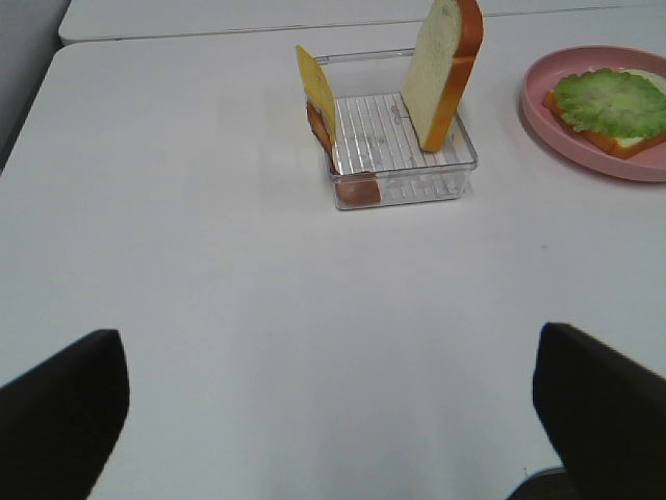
to point at the slice at (450, 39) how must the gripper move in left right and up down
Roughly is fine.

right by 11 cm, up by 7 cm

Is the slice at (450, 39) still farther away than 70 cm along the line the tool tip is pointing? (Y/N)

N

